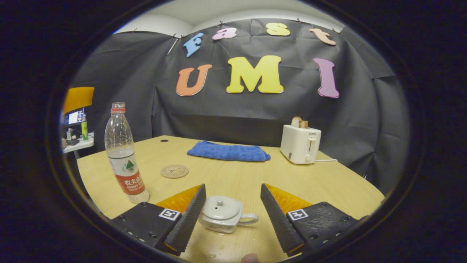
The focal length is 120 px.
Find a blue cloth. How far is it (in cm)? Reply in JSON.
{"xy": [234, 152], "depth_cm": 49.5}
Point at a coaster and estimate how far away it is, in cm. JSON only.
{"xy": [174, 171], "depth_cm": 30.9}
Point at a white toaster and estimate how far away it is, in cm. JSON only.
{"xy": [300, 138], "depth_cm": 39.5}
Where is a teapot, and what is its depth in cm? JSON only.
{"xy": [221, 214], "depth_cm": 10.7}
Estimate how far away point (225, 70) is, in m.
0.683
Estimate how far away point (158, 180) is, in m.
0.247
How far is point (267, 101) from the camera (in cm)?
62.0
